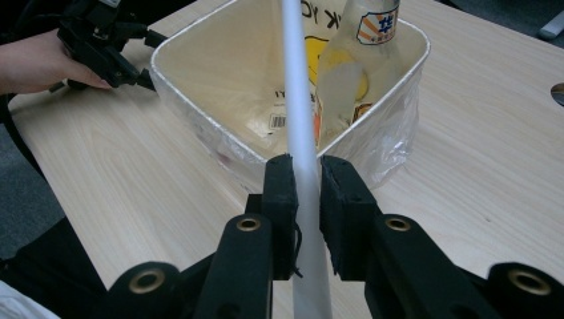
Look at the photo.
The distance between the camera and the white stick located at (298, 113) comes out to 13.8 centimeters.
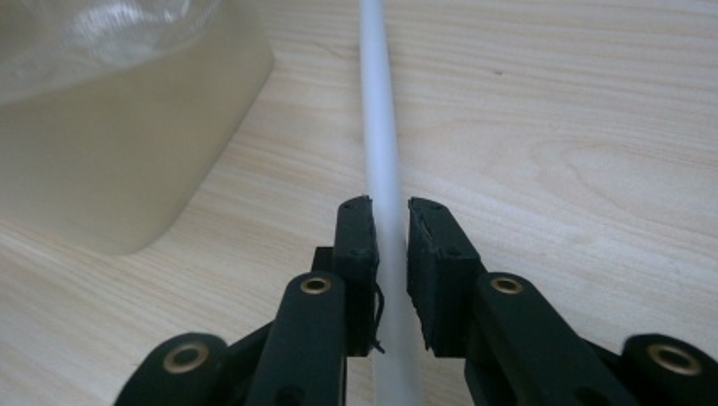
The distance between the camera and point (349, 237) comes out to 8.2 centimeters.
